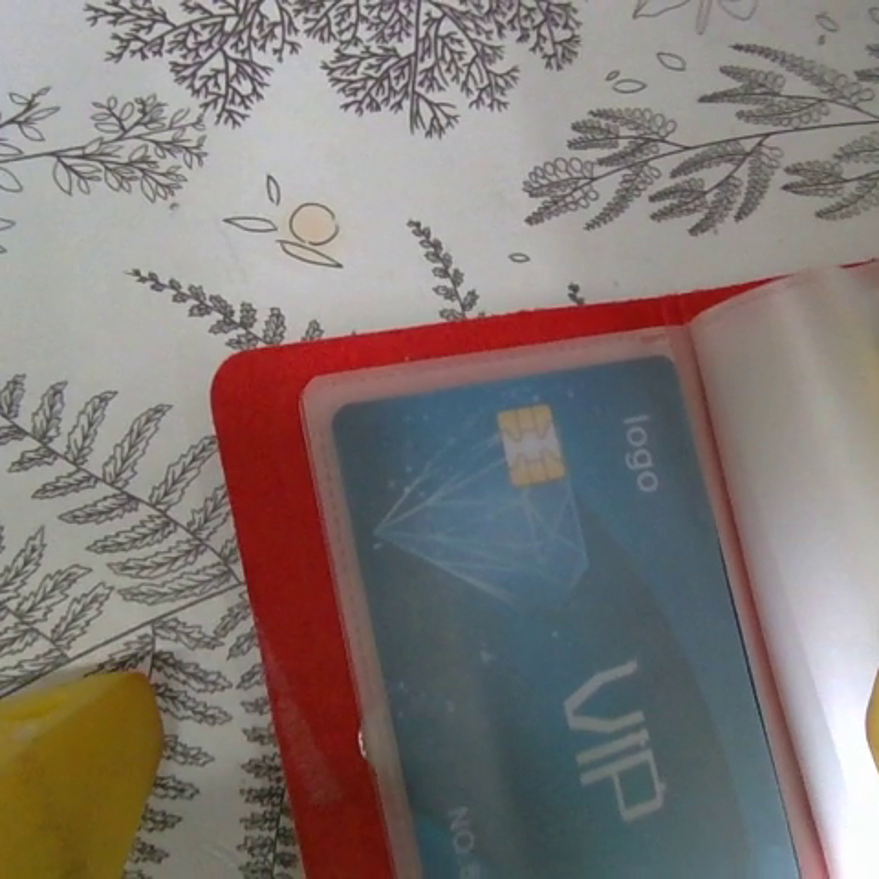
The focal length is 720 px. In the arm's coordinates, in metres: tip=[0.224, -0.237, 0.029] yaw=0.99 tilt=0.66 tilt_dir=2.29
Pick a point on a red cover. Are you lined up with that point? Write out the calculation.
Red cover: at (259, 389)
Going straight down, the gripper lands at: (509, 698)
Offset right in the image ≈ -0.035 m
Offset up in the image ≈ 0.043 m
Image right, in the arm's axes = (cos(yaw), sin(yaw)) = (cos(0.99), sin(0.99)) = (0.549, 0.836)
Image up, in the arm's axes = (-sin(yaw), cos(yaw)) = (-0.836, 0.549)
Move = offset right × image right + offset up × image up = -0.035 × (0.549, 0.836) + 0.043 × (-0.836, 0.549) = (-0.055, -0.006) m
Target = tip + move = (0.224, -0.237) + (-0.055, -0.006) = (0.169, -0.243) m
Distance to move = √((-0.055)² + (-0.006)²) = 0.055 m
Lined up (within 0.02 m)? 0.055 ≥ 0.02, so no
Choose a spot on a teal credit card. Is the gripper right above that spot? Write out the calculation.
Teal credit card: at (579, 731)
Going straight down, the gripper lands at: (509, 698)
Offset right in the image ≈ 0.009 m
Offset up in the image ≈ -0.005 m
Image right, in the arm's axes = (cos(yaw), sin(yaw)) = (cos(0.99), sin(0.99)) = (0.549, 0.836)
Image up, in the arm's axes = (-sin(yaw), cos(yaw)) = (-0.836, 0.549)
Move = offset right × image right + offset up × image up = 0.009 × (0.549, 0.836) + (-0.005) × (-0.836, 0.549) = (0.009, 0.005) m
Target = tip + move = (0.224, -0.237) + (0.009, 0.005) = (0.233, -0.232) m
Distance to move = √(0.009² + 0.005²) = 0.010 m
Lined up (within 0.02 m)? 0.010 < 0.02, so yes
